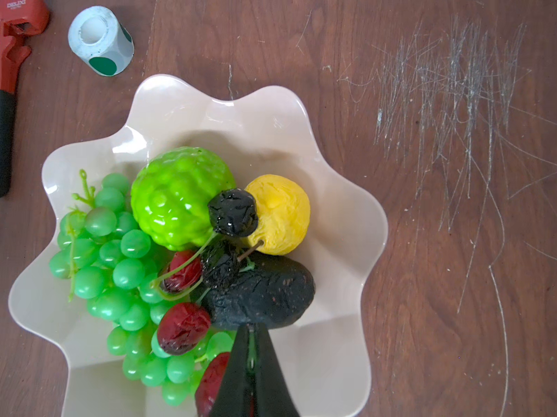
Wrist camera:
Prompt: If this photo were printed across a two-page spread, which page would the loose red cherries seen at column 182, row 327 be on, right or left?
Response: left

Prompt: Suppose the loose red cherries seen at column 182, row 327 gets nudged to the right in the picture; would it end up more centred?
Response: yes

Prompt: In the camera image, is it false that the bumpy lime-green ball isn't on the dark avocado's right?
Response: no

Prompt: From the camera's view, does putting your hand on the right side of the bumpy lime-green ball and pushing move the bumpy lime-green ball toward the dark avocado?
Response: no

